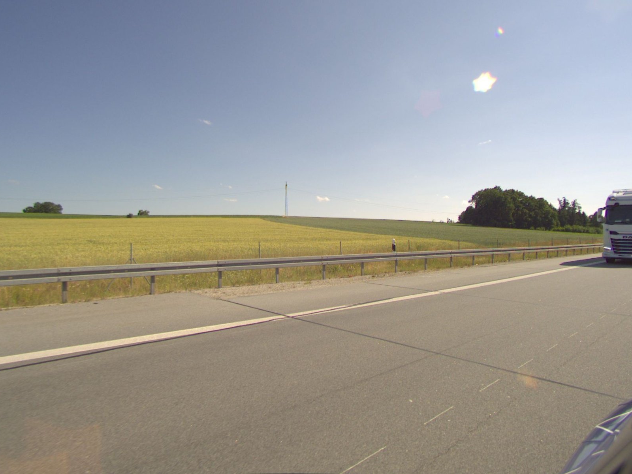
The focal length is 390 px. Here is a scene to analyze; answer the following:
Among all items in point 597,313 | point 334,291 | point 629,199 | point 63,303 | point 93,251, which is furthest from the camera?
point 93,251

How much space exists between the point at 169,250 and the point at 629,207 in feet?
90.6

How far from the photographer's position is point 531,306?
832 cm

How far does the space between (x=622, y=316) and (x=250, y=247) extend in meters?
25.4

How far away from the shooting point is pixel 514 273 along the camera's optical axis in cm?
1486

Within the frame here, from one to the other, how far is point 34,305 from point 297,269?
9.48 m

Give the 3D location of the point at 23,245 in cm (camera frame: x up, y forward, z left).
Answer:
(-56, 2638, 2053)

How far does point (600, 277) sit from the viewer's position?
13875 mm

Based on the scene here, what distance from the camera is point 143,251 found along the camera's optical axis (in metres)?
24.8

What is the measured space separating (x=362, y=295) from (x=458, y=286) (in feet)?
11.2

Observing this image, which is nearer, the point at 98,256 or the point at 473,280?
the point at 473,280

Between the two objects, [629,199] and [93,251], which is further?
[93,251]

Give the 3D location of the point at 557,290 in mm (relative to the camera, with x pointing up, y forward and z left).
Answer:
(-1348, 10660, -6307)

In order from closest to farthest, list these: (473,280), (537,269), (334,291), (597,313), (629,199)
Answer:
(597,313) < (334,291) < (473,280) < (537,269) < (629,199)

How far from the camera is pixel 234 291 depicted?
10.1m

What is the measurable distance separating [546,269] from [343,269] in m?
8.35

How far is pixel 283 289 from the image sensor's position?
413 inches

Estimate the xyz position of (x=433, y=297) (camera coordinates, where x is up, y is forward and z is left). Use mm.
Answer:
(-1357, 9402, -2746)

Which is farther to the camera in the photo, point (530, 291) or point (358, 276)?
point (358, 276)

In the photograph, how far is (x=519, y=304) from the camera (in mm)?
8540

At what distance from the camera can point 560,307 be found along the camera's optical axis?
8.28m

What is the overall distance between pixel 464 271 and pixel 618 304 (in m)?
6.80

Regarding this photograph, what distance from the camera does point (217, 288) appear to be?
10873 millimetres
